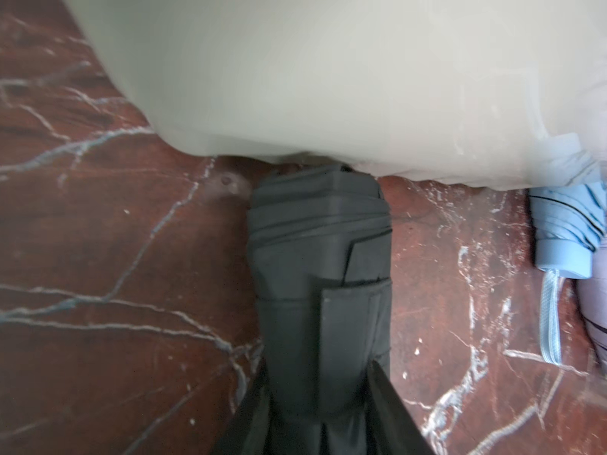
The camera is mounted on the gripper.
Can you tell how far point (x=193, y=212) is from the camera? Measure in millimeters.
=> The estimated depth of point (x=193, y=212) from the camera is 112 millimeters.
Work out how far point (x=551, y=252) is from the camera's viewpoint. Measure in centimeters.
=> Point (x=551, y=252) appears at a camera distance of 20.2 centimeters.
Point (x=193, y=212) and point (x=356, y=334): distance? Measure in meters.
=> A string stretched from point (x=193, y=212) to point (x=356, y=334) would measure 0.081 meters.
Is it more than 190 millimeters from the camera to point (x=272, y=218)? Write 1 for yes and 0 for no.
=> 0
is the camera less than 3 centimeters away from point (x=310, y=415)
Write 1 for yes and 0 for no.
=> 0
